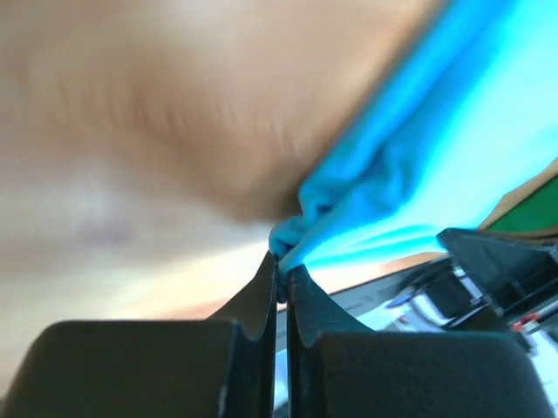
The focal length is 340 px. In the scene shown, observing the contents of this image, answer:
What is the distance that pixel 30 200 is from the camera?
80 mm

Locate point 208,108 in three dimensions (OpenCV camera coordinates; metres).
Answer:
(-0.019, -0.026, 0.085)

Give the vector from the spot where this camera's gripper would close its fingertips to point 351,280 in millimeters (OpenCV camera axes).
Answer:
(64, 45, 170)

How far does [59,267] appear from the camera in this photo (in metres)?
0.10

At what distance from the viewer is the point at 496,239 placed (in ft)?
0.91

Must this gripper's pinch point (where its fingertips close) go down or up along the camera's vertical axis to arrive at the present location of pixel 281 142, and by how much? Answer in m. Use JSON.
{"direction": "up", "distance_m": 0.043}

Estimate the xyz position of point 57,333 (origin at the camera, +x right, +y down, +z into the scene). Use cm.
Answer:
(-2.2, 1.2, 3.2)

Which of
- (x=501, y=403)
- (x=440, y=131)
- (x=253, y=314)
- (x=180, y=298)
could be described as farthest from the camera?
(x=180, y=298)

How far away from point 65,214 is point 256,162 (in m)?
0.06

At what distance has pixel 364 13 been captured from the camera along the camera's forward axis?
0.283ft

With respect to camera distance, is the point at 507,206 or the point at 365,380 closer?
the point at 365,380

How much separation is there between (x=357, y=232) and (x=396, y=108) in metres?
0.05

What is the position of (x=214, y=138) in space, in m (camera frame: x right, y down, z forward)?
(-0.019, -0.020, 0.094)

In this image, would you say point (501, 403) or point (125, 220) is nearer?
point (501, 403)

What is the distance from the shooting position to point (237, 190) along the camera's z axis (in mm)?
118

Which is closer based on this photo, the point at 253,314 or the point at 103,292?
the point at 253,314

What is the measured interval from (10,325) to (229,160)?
0.304 feet

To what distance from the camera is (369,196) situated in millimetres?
136

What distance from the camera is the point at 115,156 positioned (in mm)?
82

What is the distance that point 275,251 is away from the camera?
0.14 m

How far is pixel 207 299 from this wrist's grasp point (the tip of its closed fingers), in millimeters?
56

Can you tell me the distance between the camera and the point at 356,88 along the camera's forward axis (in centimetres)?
10.7

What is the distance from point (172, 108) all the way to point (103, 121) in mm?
15

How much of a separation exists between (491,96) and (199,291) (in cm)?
15.1

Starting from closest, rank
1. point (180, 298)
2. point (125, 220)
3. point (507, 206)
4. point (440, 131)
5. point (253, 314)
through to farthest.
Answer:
point (253, 314)
point (125, 220)
point (440, 131)
point (180, 298)
point (507, 206)

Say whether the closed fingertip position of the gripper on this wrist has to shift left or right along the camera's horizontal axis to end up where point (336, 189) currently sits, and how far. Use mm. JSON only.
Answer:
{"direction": "right", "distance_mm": 22}

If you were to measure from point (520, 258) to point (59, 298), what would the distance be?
12.36 inches
